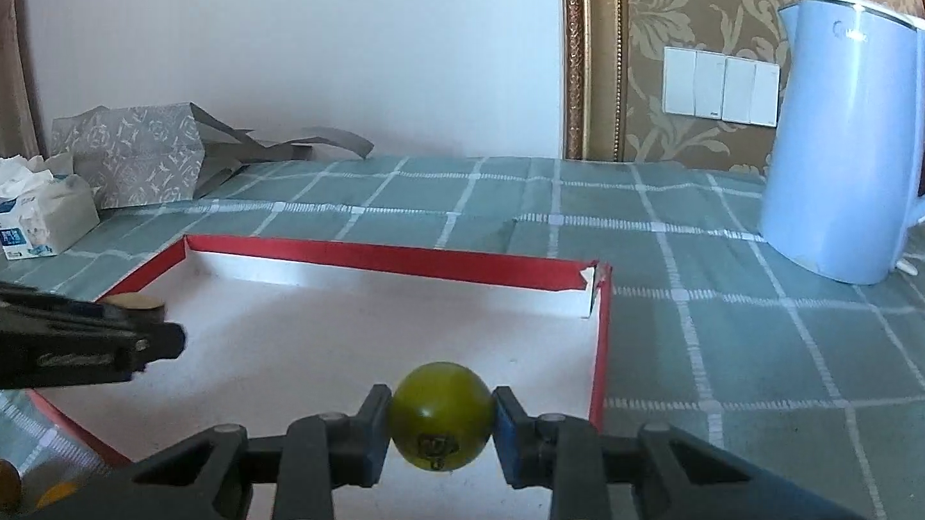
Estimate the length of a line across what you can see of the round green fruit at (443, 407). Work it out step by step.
Real span ≈ 3.1 cm
Opposite edges: (423, 469), (458, 364)
Apparent span = √((458 − 423)² + (469 − 364)²) = 111 px
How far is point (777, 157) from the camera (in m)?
0.34
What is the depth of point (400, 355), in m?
0.26
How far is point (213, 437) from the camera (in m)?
0.08
